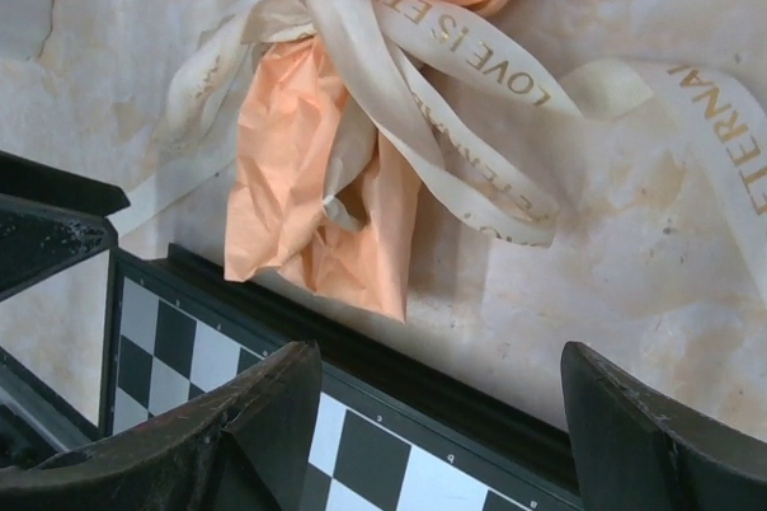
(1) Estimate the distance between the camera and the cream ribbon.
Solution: The z-distance from the camera to the cream ribbon is 0.190 m.
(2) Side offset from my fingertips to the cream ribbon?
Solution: The lateral shift required before the jaws line up with the cream ribbon is 0.019 m left.
